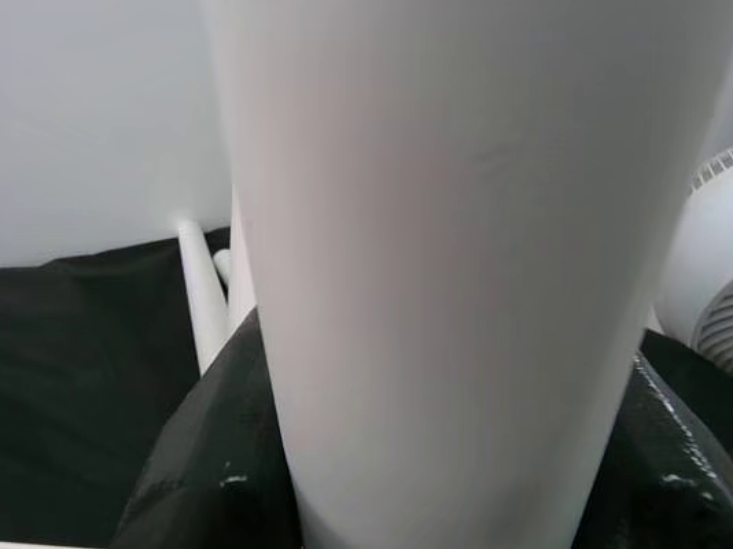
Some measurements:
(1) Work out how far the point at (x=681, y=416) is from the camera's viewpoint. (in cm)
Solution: Around 6.3 cm.
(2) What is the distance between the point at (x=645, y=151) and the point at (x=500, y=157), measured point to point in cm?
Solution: Around 1.4 cm.
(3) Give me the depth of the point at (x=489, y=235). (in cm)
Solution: Around 5.0 cm.
